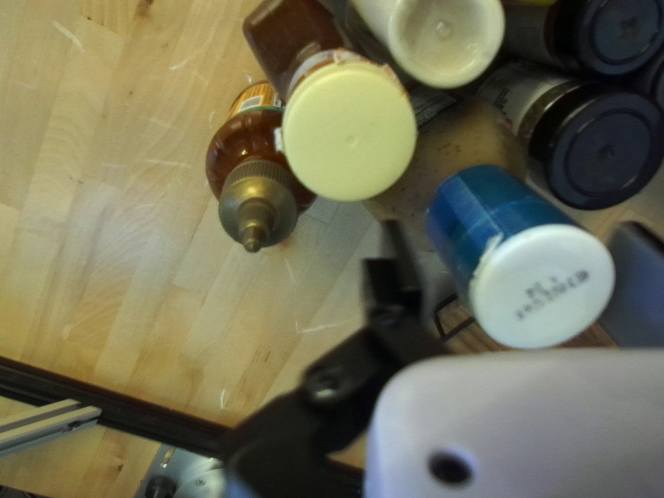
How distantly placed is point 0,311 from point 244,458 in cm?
36.8

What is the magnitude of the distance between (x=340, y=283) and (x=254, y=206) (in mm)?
209

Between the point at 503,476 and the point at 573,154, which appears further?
the point at 573,154

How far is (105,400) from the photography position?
0.402 m

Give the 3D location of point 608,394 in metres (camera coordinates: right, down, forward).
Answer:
(0.041, 0.022, 0.075)

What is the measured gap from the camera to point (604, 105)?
20.7 cm

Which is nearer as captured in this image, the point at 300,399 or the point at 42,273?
the point at 300,399

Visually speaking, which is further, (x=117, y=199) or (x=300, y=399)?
(x=117, y=199)

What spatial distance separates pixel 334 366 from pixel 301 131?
0.059 m

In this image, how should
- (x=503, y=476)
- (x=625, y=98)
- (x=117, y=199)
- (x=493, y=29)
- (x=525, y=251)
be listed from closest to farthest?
(x=503, y=476)
(x=525, y=251)
(x=493, y=29)
(x=625, y=98)
(x=117, y=199)

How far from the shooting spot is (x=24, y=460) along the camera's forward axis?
0.439 m

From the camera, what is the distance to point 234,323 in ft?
1.281

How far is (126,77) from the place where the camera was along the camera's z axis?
11.83 inches

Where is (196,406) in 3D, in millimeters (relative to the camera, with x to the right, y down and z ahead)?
(-120, 139, 427)

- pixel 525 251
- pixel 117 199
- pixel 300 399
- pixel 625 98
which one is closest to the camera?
pixel 300 399

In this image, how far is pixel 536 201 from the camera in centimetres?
15.0

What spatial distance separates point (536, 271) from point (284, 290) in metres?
0.261

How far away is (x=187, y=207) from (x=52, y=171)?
92 millimetres

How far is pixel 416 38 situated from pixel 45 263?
0.311 m

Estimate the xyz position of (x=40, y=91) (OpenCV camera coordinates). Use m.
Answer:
(-0.184, -0.100, 0.299)

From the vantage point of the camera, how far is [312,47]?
0.174 meters

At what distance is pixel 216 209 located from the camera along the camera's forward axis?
34.5 cm

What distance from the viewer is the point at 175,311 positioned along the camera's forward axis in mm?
381
